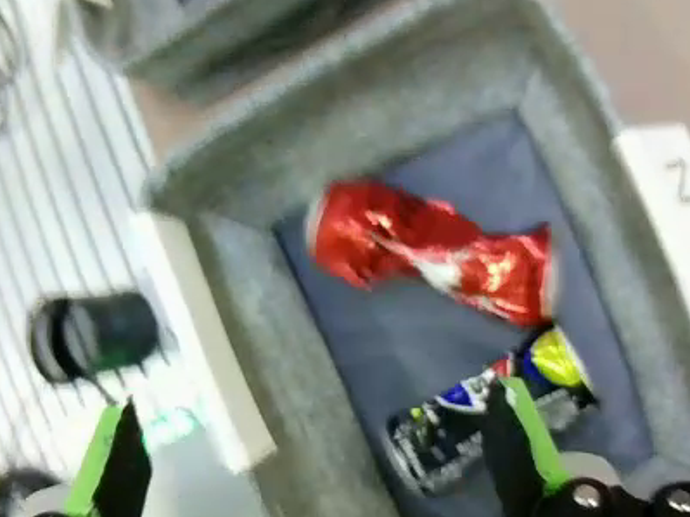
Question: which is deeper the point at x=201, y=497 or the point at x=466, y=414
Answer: the point at x=201, y=497

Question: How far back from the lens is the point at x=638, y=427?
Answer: approx. 32.6 cm

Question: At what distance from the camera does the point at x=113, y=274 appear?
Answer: approx. 60.1 cm

